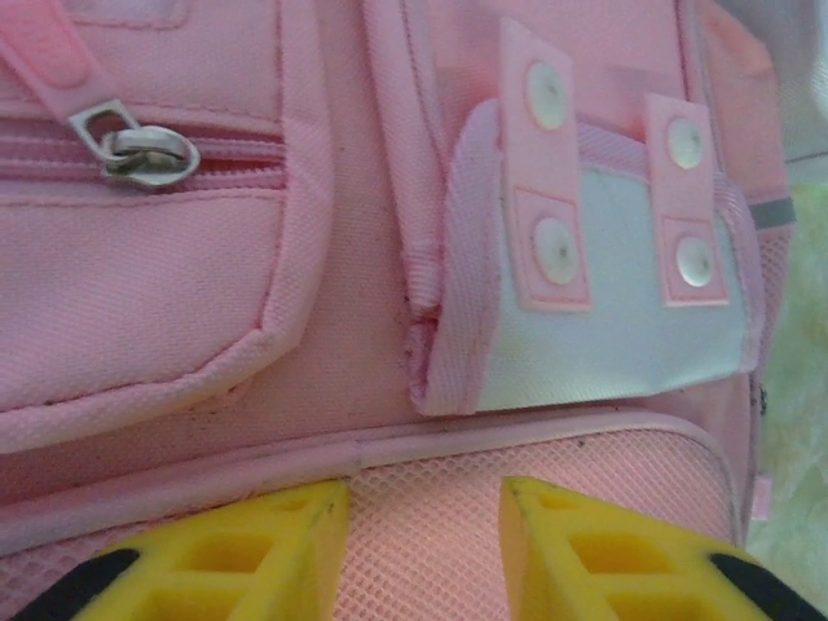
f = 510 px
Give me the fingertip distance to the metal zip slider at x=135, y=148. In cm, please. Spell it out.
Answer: Seven centimetres
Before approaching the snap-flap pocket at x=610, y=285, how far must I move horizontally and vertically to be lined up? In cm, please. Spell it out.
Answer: Four centimetres right; two centimetres up
